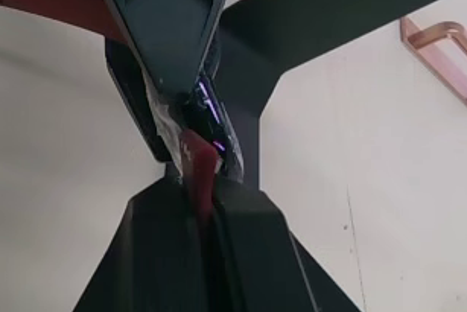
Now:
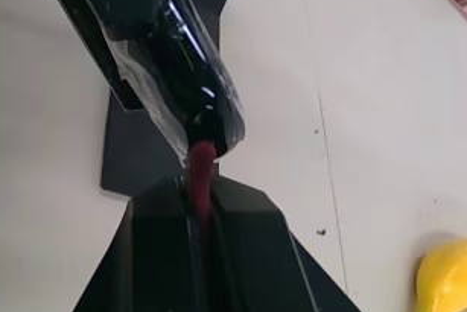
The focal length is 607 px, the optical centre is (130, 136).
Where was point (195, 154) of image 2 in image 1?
on the gripper
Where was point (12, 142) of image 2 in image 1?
[79, 230]
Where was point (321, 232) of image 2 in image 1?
out of view
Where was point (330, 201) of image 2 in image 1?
[360, 296]
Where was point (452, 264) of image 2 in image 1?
out of view
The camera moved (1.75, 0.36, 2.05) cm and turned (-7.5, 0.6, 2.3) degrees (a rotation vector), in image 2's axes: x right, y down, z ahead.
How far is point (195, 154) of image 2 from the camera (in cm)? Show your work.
Match in image 1: it moves with the camera, so can't triangulate
Depth ≈ 8.1 cm
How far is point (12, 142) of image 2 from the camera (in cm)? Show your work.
Match in image 1: (79, 230)
Lens distortion: small
With the camera's turn undone = (79, 230) rotated by (7.5, -0.6, -2.3) degrees = (75, 152)
Disparity in x = 75 - 12 = 63 px
Pixels from centre = 75 - 130 = -55 px
Depth = (focal length · move right - pixels from centre · move ahead) / disparity = (607 · 1.75 - (-55) · 2.05) / 63 = (1062.25 - (-112.75)) / 63 = 1175 / 63 = 18.7 cm
